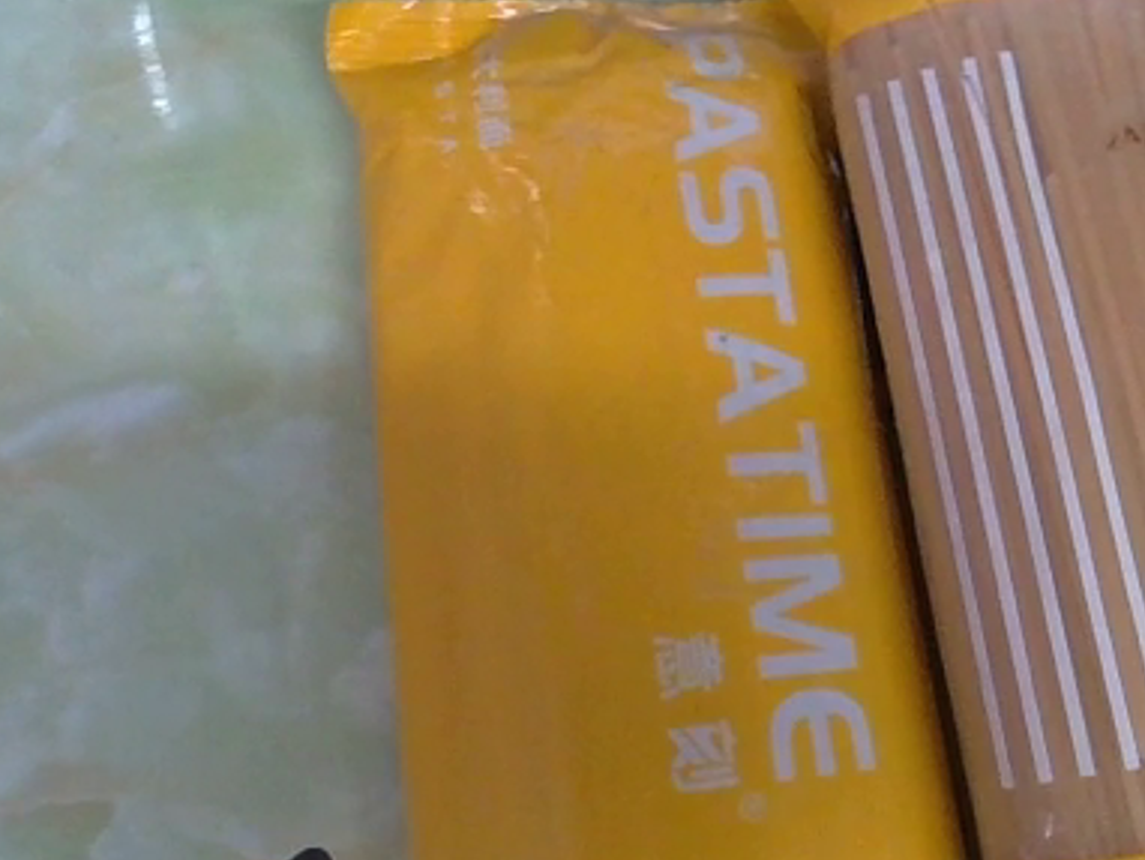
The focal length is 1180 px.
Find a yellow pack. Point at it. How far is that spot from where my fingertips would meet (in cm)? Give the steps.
Where the fingertips would meet: pixel (732, 856), depth ~ 9.5 cm
Yellow pack: pixel (669, 714), depth ~ 16.5 cm
Forward = object depth - fingertip depth = 16.5 - 9.5 = 7.0 cm
Right of the fingertips ~ -0.8 cm
Down from the fingertips ~ 0.2 cm
Straight-line distance = sqrt(forward**2 + right**2 + down**2) = sqrt(7.0**2 + (-0.8)**2 + 0.2**2) = 7.0 cm
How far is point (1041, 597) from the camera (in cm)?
16.3
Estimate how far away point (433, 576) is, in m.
0.175
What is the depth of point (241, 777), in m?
0.179
